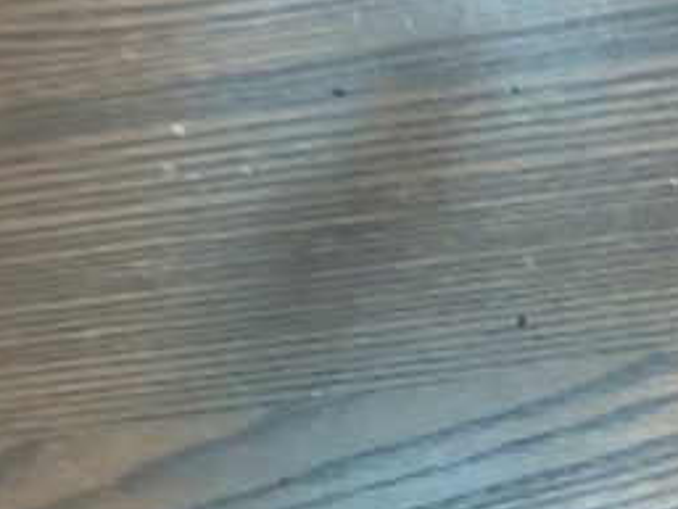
Input: Identify whichever of the spot at (x=64, y=497) and the spot at (x=650, y=133) lies farther from the camera.
Output: the spot at (x=64, y=497)
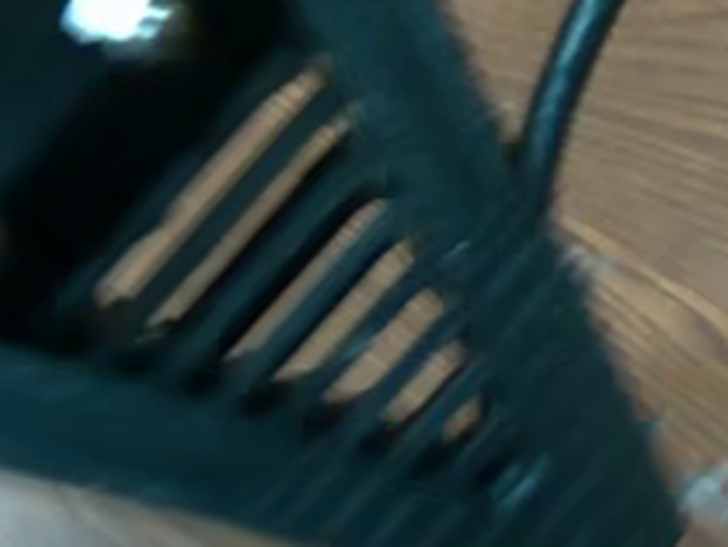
Input: Identify whichever of the spot at (x=705, y=214) and the spot at (x=1, y=26) lies farther from the camera.
Output: the spot at (x=705, y=214)
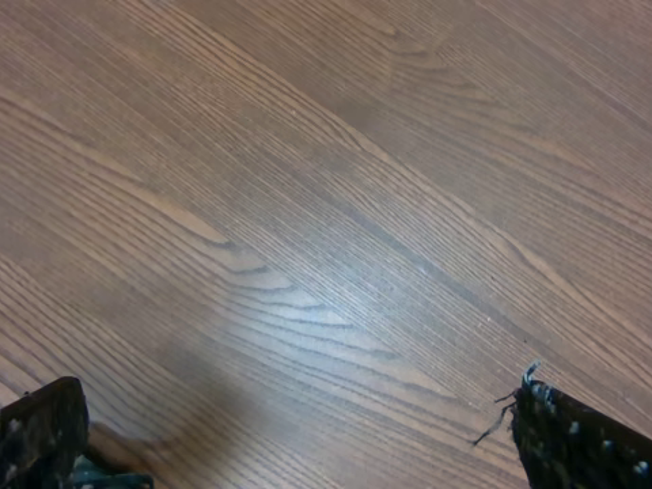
Input: Identify whichever of the spot at (x=470, y=102) and the spot at (x=65, y=405) lies farther from the camera.
Output: the spot at (x=470, y=102)
